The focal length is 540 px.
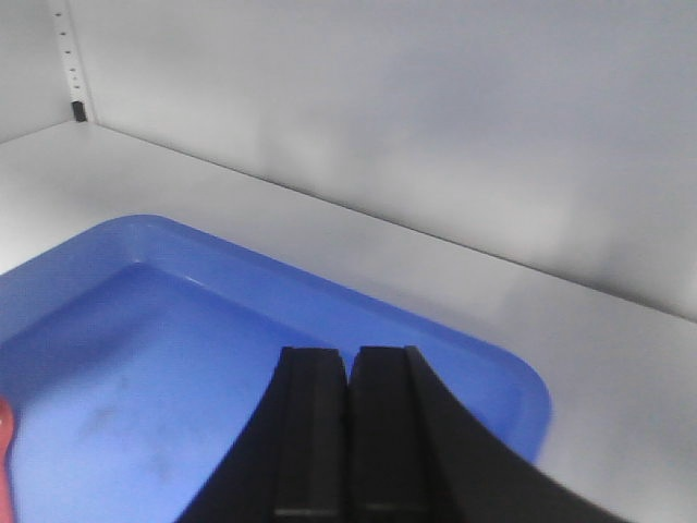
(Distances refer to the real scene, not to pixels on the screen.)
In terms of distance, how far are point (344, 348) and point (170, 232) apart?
156 millimetres

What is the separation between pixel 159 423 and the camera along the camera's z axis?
285mm

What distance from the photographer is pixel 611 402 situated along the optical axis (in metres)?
0.31

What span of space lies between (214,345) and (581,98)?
280mm

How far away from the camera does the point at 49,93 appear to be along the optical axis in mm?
620

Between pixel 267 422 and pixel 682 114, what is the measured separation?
13.07 inches

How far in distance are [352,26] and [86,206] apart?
27.7 cm

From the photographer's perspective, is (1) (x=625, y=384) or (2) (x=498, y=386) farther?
(1) (x=625, y=384)

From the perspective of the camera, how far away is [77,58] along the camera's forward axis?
1.986ft

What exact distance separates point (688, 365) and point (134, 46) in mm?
552

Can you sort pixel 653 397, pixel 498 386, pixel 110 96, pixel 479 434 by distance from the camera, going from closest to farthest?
1. pixel 479 434
2. pixel 498 386
3. pixel 653 397
4. pixel 110 96

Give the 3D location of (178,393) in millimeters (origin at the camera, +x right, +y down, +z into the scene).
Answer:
(-94, 83, 301)

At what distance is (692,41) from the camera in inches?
12.01

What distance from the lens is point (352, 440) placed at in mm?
92

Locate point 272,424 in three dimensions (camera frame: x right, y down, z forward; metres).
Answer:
(-0.013, 0.031, 0.092)

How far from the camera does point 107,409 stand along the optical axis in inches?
11.49

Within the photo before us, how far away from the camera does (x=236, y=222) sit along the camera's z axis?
462mm

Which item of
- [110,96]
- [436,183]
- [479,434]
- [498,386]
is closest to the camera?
[479,434]

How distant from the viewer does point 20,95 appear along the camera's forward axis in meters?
0.59

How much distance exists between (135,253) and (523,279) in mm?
288

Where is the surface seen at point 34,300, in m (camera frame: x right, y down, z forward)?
(-0.200, 0.036, 0.348)

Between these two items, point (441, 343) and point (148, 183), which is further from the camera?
point (148, 183)

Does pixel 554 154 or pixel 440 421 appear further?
pixel 554 154
